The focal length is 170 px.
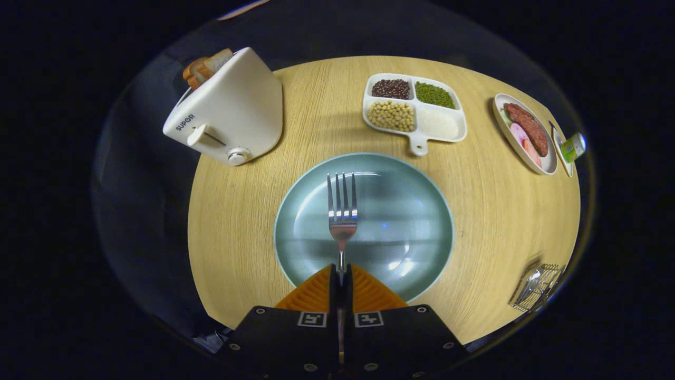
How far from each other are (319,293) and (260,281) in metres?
0.189

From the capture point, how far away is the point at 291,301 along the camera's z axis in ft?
0.266

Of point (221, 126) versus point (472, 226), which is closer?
point (221, 126)

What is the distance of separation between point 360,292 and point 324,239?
0.377 ft

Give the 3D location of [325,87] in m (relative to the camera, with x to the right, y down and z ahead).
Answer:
(-0.033, -0.247, 0.274)

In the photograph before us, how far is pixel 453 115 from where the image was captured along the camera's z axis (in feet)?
0.644

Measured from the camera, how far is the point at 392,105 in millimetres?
217

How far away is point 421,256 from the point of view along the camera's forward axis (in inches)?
6.92

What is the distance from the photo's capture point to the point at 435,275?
154 millimetres

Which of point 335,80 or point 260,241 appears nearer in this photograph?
point 260,241

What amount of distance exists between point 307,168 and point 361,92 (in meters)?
0.187

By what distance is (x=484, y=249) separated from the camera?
0.543 ft

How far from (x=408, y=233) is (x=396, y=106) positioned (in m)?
0.205

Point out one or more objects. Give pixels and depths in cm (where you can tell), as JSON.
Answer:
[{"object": "toaster", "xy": [229, 113], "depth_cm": 14.3}, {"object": "fork", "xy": [341, 218]}, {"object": "wire cutlery holder", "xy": [537, 287]}, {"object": "round plate", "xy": [416, 211], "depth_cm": 18.8}]

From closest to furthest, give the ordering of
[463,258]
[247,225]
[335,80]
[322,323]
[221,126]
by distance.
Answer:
[322,323] < [221,126] < [463,258] < [247,225] < [335,80]

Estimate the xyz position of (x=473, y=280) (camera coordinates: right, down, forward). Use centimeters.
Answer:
(18.3, 13.4, 16.0)

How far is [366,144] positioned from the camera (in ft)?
0.756

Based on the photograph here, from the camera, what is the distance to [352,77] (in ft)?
0.876
